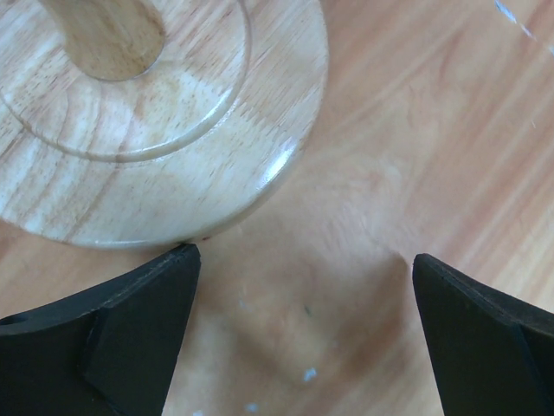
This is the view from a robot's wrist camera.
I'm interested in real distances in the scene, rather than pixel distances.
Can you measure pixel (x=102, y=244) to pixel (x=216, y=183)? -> approx. 4.9 cm
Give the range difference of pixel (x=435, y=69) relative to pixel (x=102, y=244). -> approx. 2.3 cm
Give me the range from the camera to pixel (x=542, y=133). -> approx. 16.5 cm
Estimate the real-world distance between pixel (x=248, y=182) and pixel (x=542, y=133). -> approx. 13.9 cm
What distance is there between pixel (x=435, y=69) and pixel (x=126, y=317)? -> approx. 16.2 cm
